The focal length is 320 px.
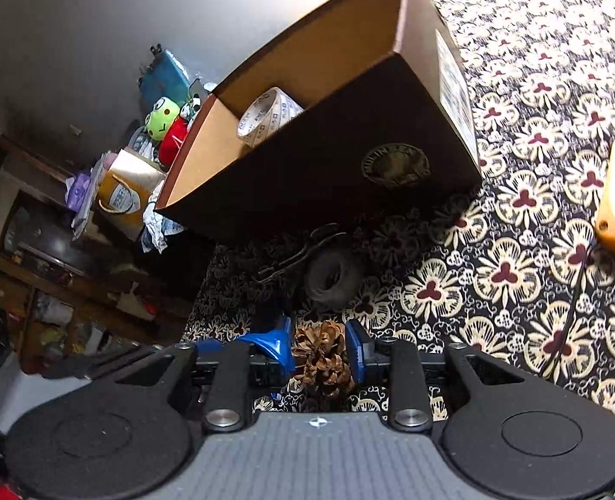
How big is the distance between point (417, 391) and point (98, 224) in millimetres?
1190

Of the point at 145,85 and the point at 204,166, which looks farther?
the point at 145,85

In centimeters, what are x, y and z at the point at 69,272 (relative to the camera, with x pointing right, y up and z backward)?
(-311.8, -31.4, -332.9)

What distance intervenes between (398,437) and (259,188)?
0.193 m

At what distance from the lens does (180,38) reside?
27.29 inches

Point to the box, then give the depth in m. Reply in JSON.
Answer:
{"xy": [318, 167], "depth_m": 0.186}

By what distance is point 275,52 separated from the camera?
12.45 inches

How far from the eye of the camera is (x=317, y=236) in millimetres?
275

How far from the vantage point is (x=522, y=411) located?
0.049 metres

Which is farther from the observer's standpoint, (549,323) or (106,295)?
(106,295)

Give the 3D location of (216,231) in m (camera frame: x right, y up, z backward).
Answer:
(-0.097, 0.020, -0.332)

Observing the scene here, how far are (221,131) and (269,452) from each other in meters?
0.413

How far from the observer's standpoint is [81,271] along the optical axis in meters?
3.325

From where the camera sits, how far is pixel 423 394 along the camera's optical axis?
0.203 feet

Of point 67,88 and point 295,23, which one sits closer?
point 295,23

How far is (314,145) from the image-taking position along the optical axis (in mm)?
167

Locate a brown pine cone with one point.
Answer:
[322, 357]

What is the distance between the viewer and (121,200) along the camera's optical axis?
2.579 feet

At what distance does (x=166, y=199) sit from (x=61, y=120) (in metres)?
1.540
